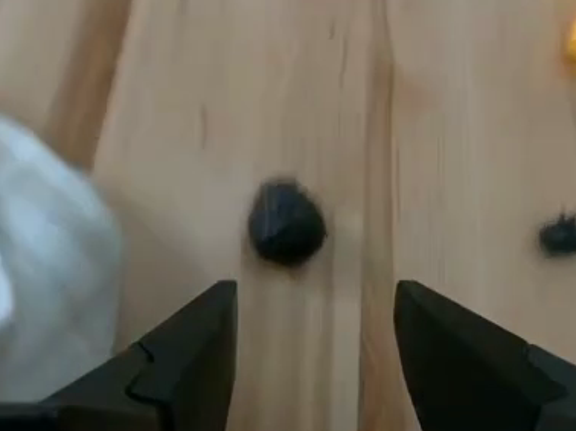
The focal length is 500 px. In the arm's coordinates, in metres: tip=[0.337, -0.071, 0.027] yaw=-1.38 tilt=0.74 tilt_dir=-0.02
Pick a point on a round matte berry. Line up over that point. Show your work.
Round matte berry: at (288, 224)
Going straight down, the gripper lands at: (287, 336)
Gap right in the picture ≈ -0.004 m
Gap up in the picture ≈ 0.029 m
Picture right, in the arm's axes = (cos(yaw), sin(yaw)) = (cos(-1.38), sin(-1.38)) = (0.190, -0.982)
Picture up, in the arm's axes = (-sin(yaw), cos(yaw)) = (0.982, 0.190)
Move = gap right · picture right + gap up · picture up = -0.004 · (0.190, -0.982) + 0.029 · (0.982, 0.190) = (0.028, 0.009) m
Goal = tip + move = (0.337, -0.071) + (0.028, 0.009) = (0.365, -0.062) m
Length of the move = √(0.028² + 0.009²) = 0.029 m
Lined up already (within 0.02 m)? 0.029 ≥ 0.02, so no
